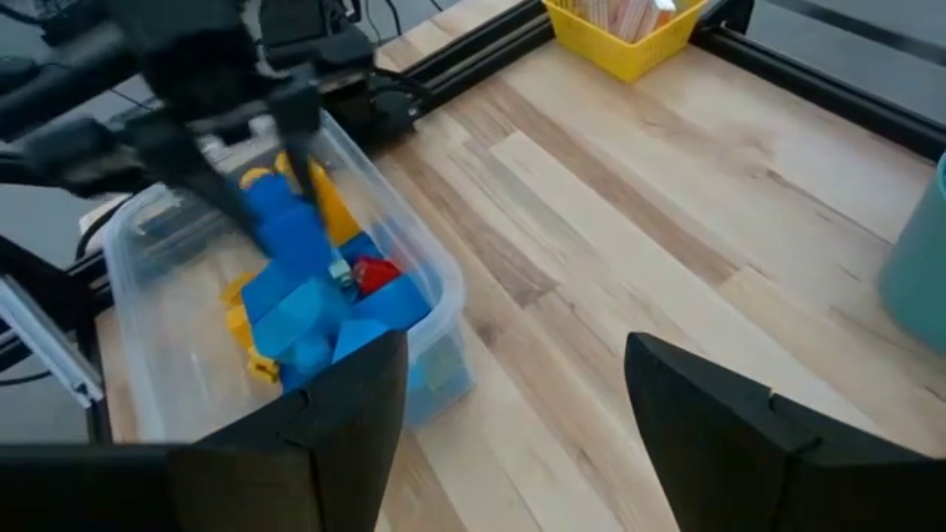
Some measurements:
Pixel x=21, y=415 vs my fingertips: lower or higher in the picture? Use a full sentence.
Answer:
In the picture, pixel x=21, y=415 appears lower than the fingertips.
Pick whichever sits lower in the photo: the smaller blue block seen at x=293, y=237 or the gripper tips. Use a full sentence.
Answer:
The gripper tips are lower in the photo.
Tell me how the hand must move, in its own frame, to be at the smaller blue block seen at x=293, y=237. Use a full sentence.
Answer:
The hand-frame displacement from the fingertips to the smaller blue block seen at x=293, y=237 is 11.3 centimeters left, 2.3 centimeters down and 16.4 centimeters forward.
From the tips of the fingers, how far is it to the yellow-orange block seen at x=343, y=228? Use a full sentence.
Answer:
The yellow-orange block seen at x=343, y=228 sits 36.2 centimeters from the gripper's fingertips.
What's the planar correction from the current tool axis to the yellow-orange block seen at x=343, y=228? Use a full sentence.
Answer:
To line the gripper up with the yellow-orange block seen at x=343, y=228 in its own frame, it should move 13.0 centimeters left and 6.4 centimeters down.
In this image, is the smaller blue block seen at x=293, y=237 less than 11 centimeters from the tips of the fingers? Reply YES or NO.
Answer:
NO
